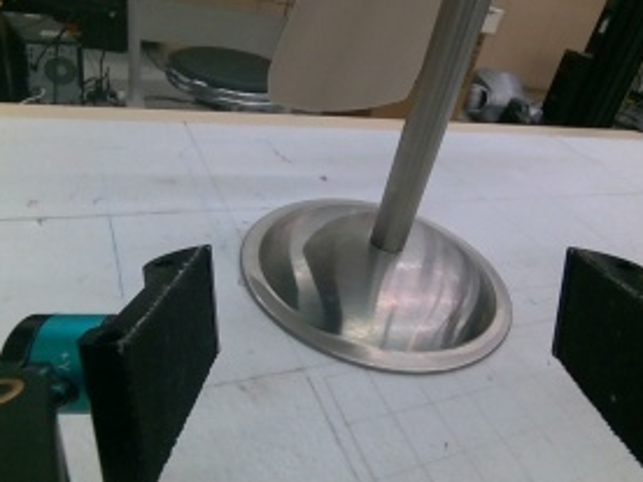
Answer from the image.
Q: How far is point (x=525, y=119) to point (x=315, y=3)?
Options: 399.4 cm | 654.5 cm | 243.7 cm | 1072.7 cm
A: 243.7 cm
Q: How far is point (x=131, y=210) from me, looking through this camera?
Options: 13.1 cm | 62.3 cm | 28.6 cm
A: 28.6 cm
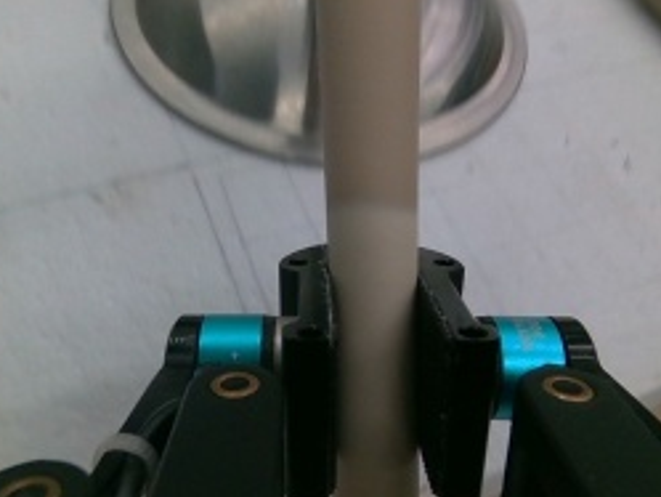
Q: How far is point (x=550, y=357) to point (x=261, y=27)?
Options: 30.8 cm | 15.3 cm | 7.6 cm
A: 15.3 cm
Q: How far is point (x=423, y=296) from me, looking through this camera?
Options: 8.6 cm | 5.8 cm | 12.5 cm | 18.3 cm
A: 8.6 cm
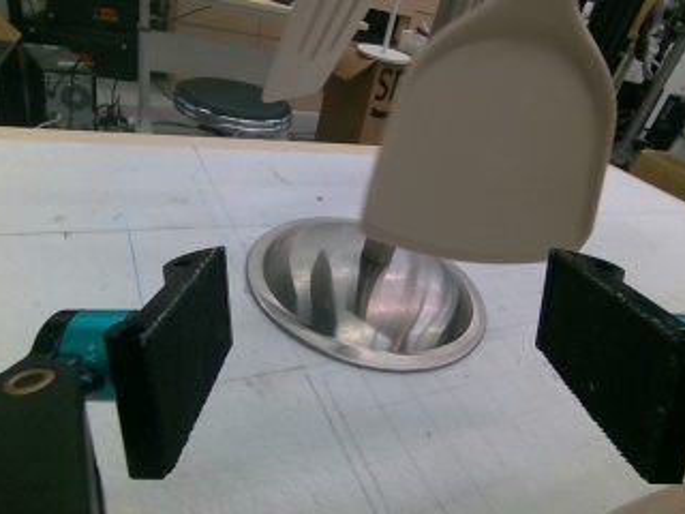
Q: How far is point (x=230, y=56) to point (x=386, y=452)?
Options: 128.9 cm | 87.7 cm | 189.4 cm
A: 189.4 cm
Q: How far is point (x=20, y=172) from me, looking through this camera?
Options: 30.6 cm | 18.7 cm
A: 30.6 cm
